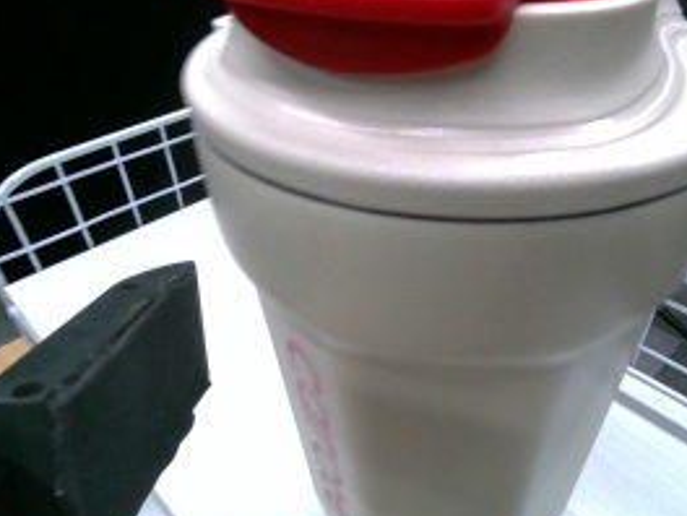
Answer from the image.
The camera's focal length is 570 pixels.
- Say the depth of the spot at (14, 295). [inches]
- 10.7 in.
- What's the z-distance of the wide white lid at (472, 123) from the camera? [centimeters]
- Looks like 6.4 cm.
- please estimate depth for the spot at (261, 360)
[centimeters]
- Around 22.9 cm.
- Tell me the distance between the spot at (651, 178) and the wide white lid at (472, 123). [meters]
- Approximately 0.021 m.
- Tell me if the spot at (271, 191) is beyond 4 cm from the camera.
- yes
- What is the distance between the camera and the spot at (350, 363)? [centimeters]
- The depth is 9.0 cm.
